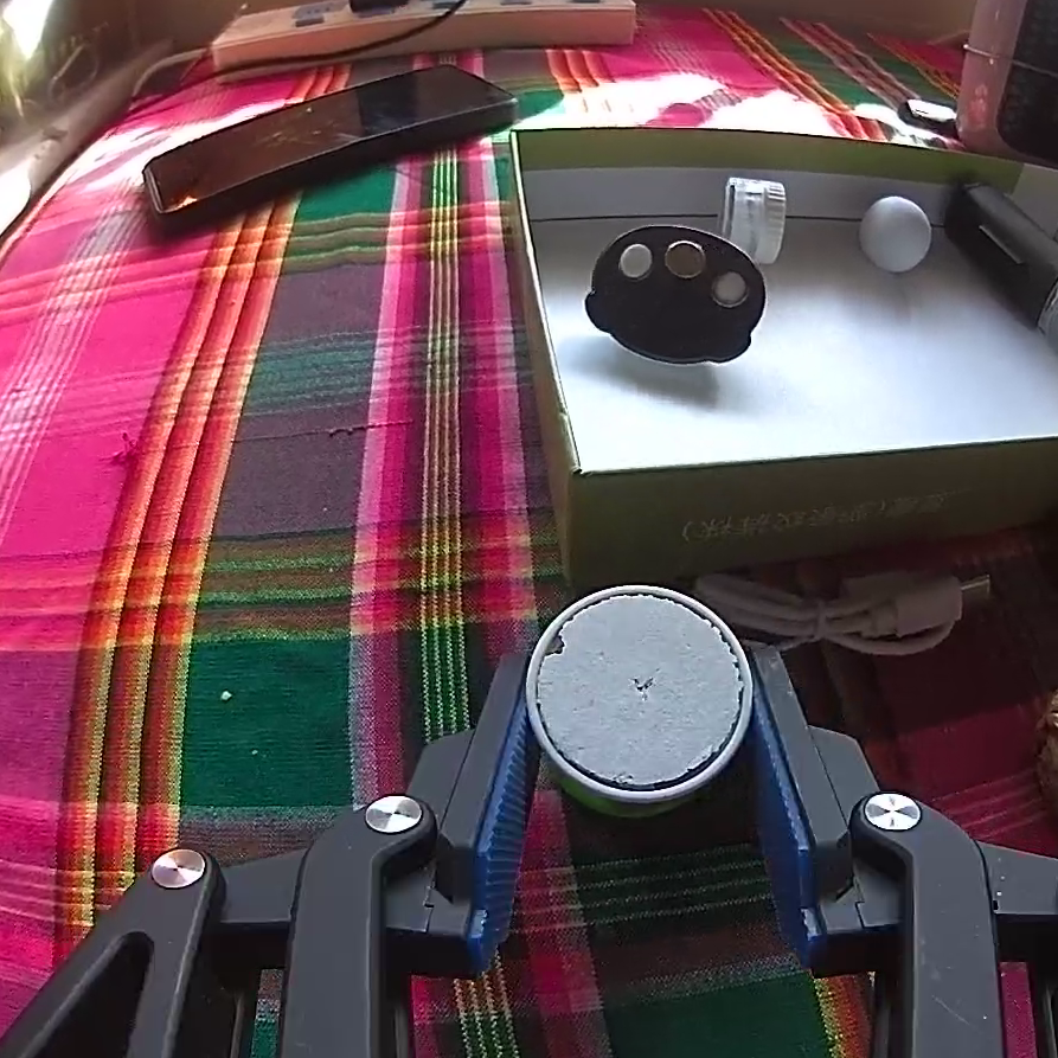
Measure the width of the grey lid near x=634, y=713 from the image.
Options: 1.4 inches | 0.8 inches | 0.5 inches | 0.3 inches
1.4 inches
Looking at this photo, what's the depth of the phone near x=329, y=139?
Options: 2.4 inches | 20.2 inches | 10.0 inches | 4.9 inches
10.0 inches
Is the grey lid near x=634, y=713 or the power strip near x=539, y=26 the nearer one?
Options: the power strip | the grey lid
the grey lid
Need depth of the open cardboard box near x=874, y=499 from the camera.
Options: 2.7 inches | 5.6 inches
5.6 inches
